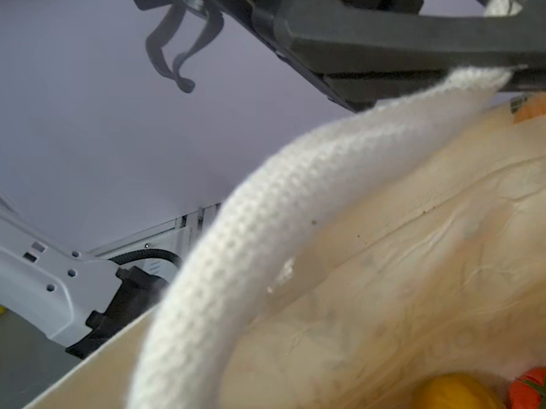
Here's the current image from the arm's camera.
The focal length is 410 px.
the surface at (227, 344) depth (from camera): 0.079 metres
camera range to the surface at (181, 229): 0.749 metres
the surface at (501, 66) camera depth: 0.099 metres
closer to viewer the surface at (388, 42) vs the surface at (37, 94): the surface at (388, 42)
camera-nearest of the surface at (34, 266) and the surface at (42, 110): the surface at (34, 266)
